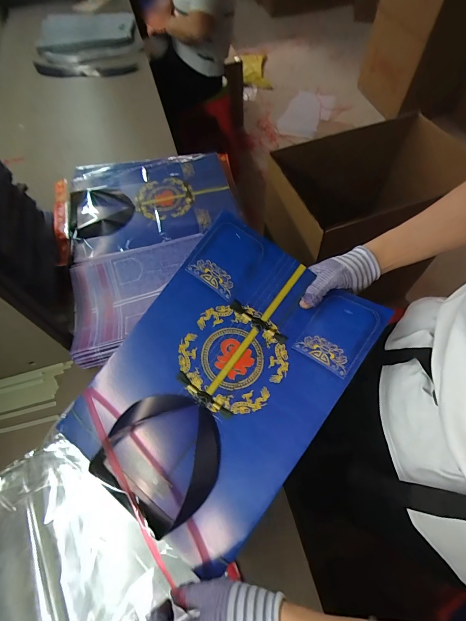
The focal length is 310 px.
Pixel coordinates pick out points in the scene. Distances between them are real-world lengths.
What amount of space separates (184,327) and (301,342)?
0.539ft

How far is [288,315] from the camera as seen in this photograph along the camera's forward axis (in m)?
0.432

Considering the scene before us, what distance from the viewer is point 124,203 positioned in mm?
762

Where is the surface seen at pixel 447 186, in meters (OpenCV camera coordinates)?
(0.965, -0.557, 1.377)

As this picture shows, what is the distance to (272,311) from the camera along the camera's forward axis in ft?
1.428

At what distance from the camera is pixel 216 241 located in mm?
444

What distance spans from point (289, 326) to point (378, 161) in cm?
120.2

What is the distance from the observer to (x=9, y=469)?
0.497 m

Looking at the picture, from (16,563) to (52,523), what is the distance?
6.5 centimetres

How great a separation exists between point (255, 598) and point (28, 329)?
515mm

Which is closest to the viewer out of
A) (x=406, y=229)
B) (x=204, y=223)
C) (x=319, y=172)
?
(x=406, y=229)

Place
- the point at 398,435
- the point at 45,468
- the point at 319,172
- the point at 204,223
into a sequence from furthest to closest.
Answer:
1. the point at 319,172
2. the point at 204,223
3. the point at 45,468
4. the point at 398,435

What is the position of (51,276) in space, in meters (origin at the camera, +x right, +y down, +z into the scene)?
(-0.384, -0.072, 0.649)

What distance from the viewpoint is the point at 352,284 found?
42.5 centimetres

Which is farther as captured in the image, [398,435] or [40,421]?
[40,421]

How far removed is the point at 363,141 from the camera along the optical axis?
3.963 feet

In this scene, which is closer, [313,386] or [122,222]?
[313,386]

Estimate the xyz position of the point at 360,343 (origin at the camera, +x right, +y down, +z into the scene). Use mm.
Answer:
(159, 41, 384)

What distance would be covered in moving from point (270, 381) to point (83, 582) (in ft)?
1.226

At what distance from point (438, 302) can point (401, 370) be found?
0.371 feet

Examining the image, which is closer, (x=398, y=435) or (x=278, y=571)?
(x=398, y=435)

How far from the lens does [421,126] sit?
1.238m

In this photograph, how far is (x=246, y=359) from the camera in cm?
42.4
